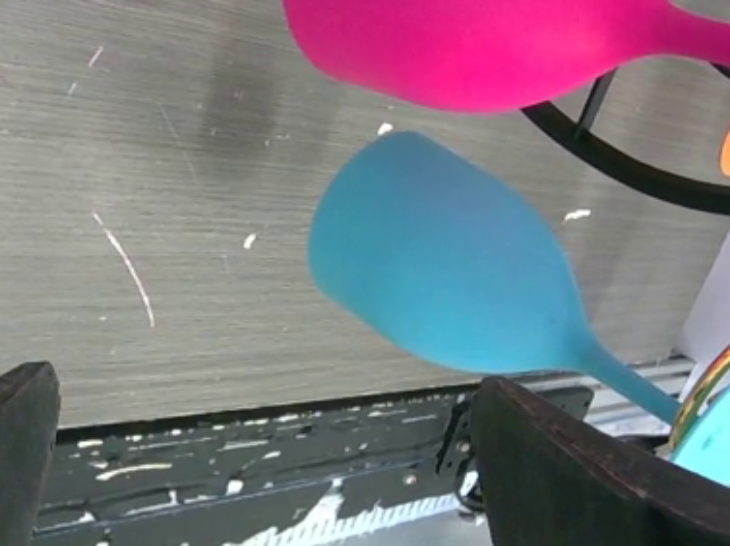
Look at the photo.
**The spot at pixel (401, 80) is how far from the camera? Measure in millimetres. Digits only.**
245

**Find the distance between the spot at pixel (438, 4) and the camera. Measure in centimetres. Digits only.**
22.4

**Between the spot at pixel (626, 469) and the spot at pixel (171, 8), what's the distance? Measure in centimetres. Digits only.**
31.1

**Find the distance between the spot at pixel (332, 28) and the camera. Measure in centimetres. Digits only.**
24.9

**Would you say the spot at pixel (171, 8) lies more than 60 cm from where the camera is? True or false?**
False.

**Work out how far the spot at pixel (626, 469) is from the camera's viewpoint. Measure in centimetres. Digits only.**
9.6

